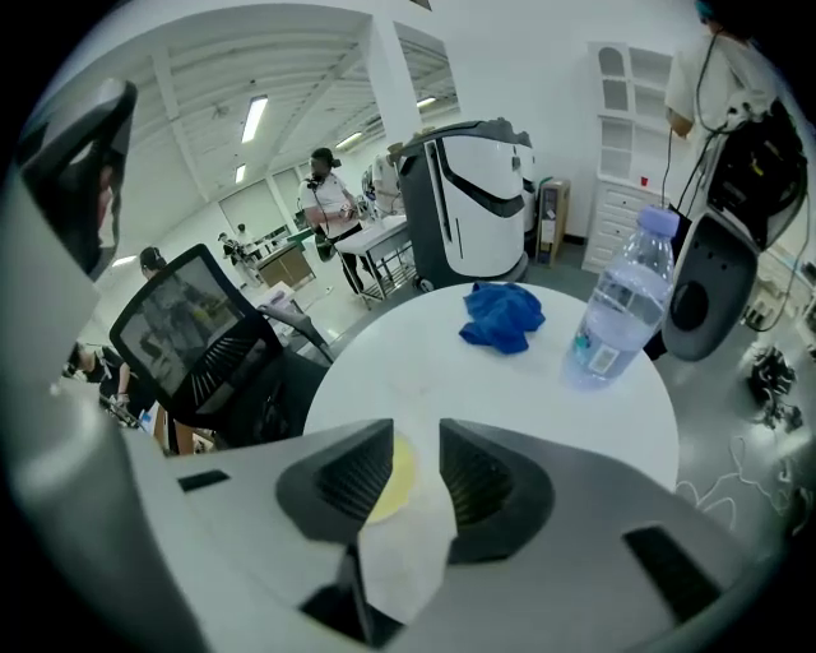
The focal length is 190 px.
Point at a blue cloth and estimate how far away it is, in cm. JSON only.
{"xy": [500, 313], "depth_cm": 24.1}
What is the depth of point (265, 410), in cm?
44.4
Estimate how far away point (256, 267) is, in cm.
233.7
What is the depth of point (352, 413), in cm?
23.4
